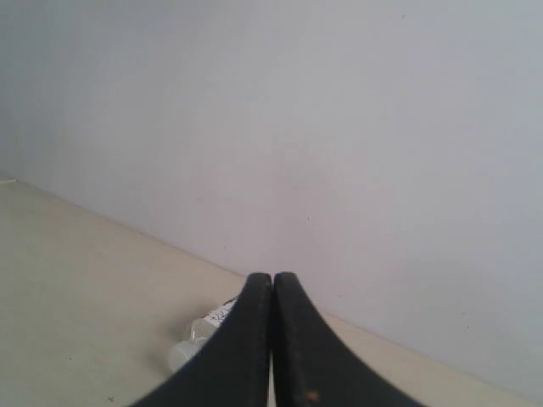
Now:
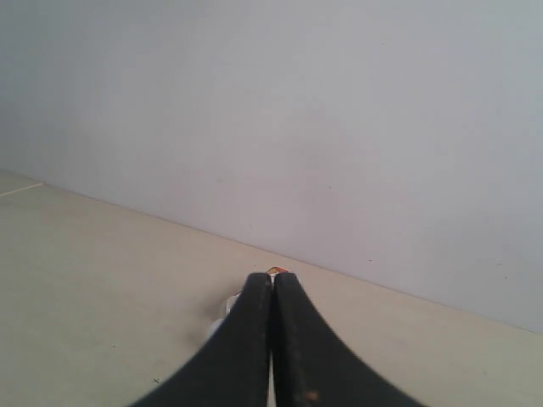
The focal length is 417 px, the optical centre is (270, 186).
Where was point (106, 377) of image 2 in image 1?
[60, 391]
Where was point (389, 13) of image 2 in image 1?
[382, 61]
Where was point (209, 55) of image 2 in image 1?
[205, 76]
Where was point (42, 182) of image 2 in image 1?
[16, 180]
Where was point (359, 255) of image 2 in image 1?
[329, 289]
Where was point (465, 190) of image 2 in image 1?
[437, 236]
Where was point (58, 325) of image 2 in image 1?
[16, 330]
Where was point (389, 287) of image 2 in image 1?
[355, 324]
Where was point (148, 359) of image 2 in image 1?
[105, 376]
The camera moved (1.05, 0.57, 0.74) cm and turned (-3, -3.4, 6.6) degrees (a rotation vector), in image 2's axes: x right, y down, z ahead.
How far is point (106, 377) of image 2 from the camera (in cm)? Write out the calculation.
Same point in image 1: (60, 391)
Lens distortion: small
Corrected for the turn = (60, 391) rotated by (3, 3.4, -6.6) degrees = (117, 380)
Shift in x = 117 - 106 = 11 px
Pixels from centre = 117 - 270 = -153 px
Depth = (focal length * move right - pixels from centre * move ahead) / shift = (417 * 1.05 - (-153) * 0.74) / 11 = (437.85 - (-113.22)) / 11 = 551.07 / 11 = 50.1 cm
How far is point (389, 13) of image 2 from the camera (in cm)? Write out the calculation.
Same point in image 1: (382, 61)
Lens distortion: small
Corrected for the turn = (382, 61) rotated by (3, 3.4, -6.6) degrees = (394, 20)
Shift in y = 20 - 13 = 7 px, too small to triangulate
Depth: about 61.4 cm
